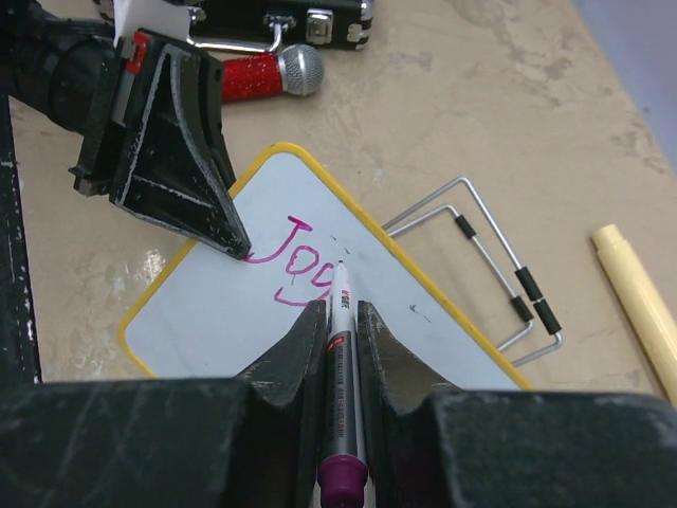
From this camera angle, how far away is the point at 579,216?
0.46m

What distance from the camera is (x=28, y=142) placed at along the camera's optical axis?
40.8 centimetres

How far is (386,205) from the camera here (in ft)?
1.43

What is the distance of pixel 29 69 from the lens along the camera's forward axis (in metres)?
0.23

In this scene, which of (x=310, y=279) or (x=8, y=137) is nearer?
(x=310, y=279)

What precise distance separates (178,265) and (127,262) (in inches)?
5.47

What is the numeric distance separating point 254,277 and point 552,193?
361mm

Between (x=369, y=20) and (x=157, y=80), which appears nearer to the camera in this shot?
(x=157, y=80)

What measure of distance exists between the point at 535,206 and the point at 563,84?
186 mm

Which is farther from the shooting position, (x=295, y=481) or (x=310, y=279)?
(x=310, y=279)

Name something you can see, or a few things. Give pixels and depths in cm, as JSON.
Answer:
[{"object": "marker", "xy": [341, 318], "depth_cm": 14.0}]

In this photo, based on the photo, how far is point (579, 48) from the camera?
21.30 inches

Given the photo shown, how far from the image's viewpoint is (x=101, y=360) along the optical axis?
0.36m

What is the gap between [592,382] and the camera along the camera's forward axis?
400 mm

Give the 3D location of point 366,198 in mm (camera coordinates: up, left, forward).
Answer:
(65, -20, 434)

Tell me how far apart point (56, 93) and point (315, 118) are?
0.27 m

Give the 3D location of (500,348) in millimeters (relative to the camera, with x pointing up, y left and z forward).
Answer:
(-84, -146, 394)

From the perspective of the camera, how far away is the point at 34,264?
37.4cm
